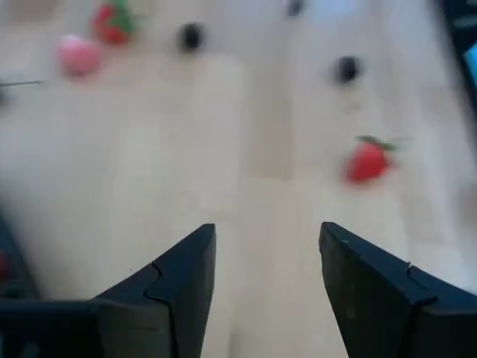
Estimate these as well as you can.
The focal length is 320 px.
<question>Would the horizontal pixel coordinate of the centre be larger than that of the strawberry at [370, 163]?
(A) no (B) yes</question>
<answer>A</answer>
<question>If the picture stays fixed, which way must the frame move to put the strawberry at [370, 163] in the centre, right or left?
(A) left (B) right</question>
<answer>B</answer>
